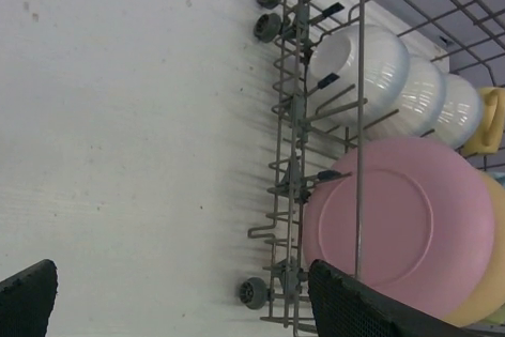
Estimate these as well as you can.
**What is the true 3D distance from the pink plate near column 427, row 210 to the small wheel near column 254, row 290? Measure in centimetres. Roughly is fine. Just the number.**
19

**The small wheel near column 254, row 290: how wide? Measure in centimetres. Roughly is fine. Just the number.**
3

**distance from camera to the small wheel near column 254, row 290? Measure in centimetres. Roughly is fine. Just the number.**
45

